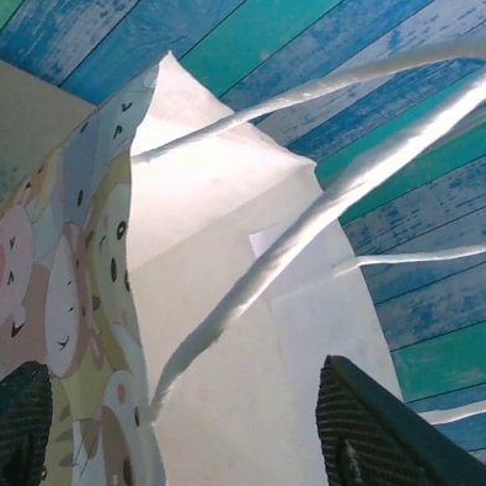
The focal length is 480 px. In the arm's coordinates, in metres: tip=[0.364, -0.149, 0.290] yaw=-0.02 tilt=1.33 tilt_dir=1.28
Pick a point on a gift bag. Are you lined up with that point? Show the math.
Gift bag: pixel (69, 287)
Going straight down, the gripper lands: left of the picture
Gap right in the picture ≈ 0.005 m
Gap up in the picture ≈ 0.052 m
Picture right, in the arm's axes = (cos(yaw), sin(yaw)) = (cos(-0.02), sin(-0.02)) = (1.000, -0.020)
Picture up, in the arm's axes = (-sin(yaw), cos(yaw)) = (0.020, 1.000)
Move = gap right × picture right + gap up × picture up = 0.005 × (1.000, -0.020) + 0.052 × (0.020, 1.000) = (0.006, 0.052) m
New position = tip + move = (0.364, -0.149) + (0.006, 0.052) = (0.370, -0.097) m
Distance to move = √(0.006² + 0.052²) = 0.052 m
Lined up (within 0.02 m)? 0.052 ≥ 0.02, so no
